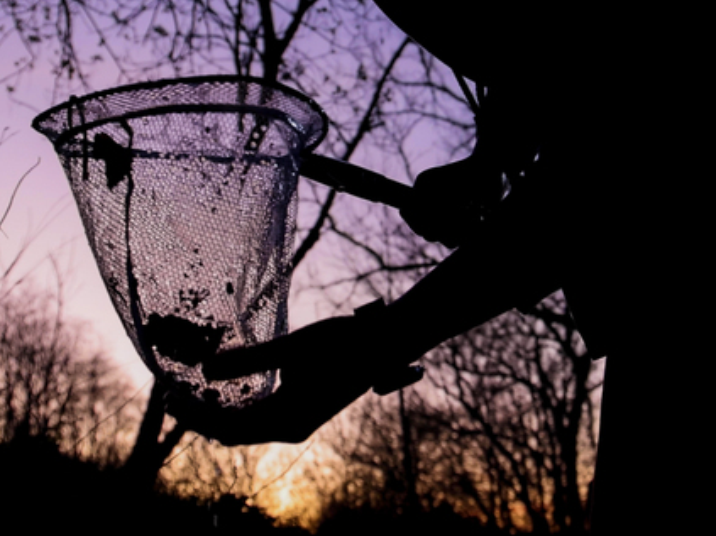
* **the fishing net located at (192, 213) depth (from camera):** 104.0 centimetres
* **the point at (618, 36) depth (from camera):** 68.2 centimetres
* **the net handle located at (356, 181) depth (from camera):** 102.9 centimetres
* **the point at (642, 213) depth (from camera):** 67.3 centimetres
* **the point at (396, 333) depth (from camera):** 74.7 centimetres
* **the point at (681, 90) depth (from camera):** 67.1 centimetres
